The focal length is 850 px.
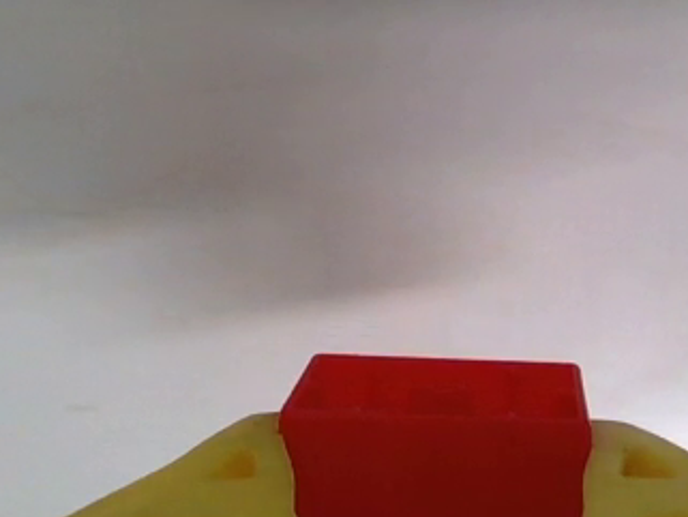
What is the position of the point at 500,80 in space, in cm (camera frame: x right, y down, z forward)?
(2.7, -3.1, 14.3)

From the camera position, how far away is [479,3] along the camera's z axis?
0.140 m

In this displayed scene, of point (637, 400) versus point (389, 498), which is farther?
point (637, 400)

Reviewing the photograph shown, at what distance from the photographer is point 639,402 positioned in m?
0.159

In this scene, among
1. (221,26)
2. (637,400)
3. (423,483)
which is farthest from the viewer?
(637,400)

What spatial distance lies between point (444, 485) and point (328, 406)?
1.4 cm

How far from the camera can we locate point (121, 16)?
13.7 cm

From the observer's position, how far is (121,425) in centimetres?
15.3

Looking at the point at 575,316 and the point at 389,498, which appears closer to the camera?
the point at 389,498

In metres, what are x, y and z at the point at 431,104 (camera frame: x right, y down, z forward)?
(0.015, -0.027, 0.143)

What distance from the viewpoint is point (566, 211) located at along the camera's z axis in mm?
149

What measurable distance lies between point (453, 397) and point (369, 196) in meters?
0.066

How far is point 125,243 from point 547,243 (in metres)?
0.073

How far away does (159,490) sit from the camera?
8.2 centimetres

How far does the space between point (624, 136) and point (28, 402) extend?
0.113 m

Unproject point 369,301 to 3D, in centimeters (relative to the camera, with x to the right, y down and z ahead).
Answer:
(0.5, 0.7, 15.1)

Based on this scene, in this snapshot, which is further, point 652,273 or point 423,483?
point 652,273

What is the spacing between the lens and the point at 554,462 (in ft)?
0.270

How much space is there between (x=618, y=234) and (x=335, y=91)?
5.8cm

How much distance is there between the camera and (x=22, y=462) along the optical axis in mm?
154

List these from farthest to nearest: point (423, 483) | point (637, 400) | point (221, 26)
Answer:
point (637, 400)
point (221, 26)
point (423, 483)

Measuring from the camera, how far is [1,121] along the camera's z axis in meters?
0.140

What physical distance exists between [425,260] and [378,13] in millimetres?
44
